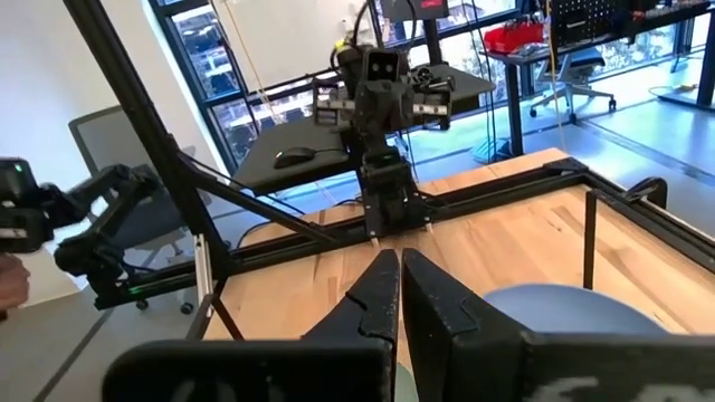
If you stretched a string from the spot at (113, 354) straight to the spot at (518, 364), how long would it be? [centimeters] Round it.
That's roughly 244 centimetres.
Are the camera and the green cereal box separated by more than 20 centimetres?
I can't answer that: there isn't a green cereal box in the photo.
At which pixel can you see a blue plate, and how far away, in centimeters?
(570, 307), 36 centimetres
